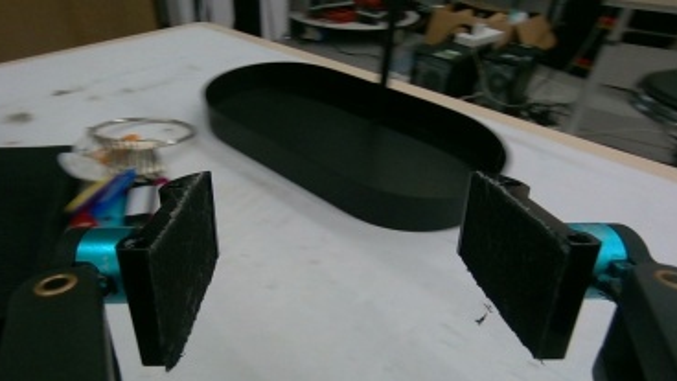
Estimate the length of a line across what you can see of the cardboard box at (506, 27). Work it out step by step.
Real size ≈ 68.7 cm
Edge pixels: (430, 24), (551, 30)
Size in the image = sqrt((551 - 430)^2 + (30 - 24)^2) = 121 px
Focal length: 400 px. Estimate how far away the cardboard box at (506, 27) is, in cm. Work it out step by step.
Distance = focal length * real size / size in the image = 400 * 68.7 / 121 = 227.1 cm
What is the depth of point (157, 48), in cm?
58.5
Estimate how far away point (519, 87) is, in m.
1.627
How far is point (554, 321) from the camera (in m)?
0.077
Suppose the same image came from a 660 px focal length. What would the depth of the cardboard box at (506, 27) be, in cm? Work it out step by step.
Distance = focal length * real size / size in the image = 660 * 68.7 / 121 = 374.7 cm
